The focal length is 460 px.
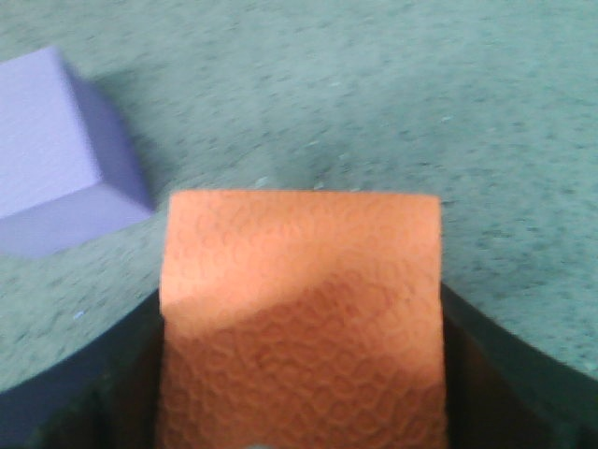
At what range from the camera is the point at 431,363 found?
88 millimetres

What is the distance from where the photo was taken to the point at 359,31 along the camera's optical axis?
0.804ft

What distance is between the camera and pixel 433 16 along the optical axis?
9.69 inches

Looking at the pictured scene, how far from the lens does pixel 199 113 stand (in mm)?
236

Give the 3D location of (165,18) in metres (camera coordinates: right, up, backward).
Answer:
(-0.073, 0.100, -0.250)

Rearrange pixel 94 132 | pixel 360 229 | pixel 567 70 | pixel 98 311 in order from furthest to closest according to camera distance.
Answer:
pixel 567 70, pixel 98 311, pixel 94 132, pixel 360 229

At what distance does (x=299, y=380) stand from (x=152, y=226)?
0.154 metres

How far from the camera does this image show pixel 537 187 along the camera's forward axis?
0.222m

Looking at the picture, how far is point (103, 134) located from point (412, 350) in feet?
0.522

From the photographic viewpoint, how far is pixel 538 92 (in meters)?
0.234

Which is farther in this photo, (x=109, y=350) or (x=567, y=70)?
(x=567, y=70)

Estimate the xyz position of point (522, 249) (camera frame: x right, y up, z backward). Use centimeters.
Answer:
(10.4, -2.1, -21.5)

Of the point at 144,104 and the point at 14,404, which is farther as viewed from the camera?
the point at 144,104

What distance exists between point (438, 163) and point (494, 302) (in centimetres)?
7.0

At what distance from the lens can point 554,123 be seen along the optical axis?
229 millimetres

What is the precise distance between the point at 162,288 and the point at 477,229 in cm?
16.6

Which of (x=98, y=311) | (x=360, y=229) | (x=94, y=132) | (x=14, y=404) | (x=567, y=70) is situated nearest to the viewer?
(x=14, y=404)

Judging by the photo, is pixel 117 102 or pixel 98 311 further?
pixel 117 102

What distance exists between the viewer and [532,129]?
9.02 inches

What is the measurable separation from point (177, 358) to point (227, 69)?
0.181 metres

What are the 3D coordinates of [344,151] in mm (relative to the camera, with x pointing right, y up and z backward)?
(22, 26, -229)

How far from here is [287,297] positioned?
93 mm

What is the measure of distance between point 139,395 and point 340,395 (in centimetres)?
3.7
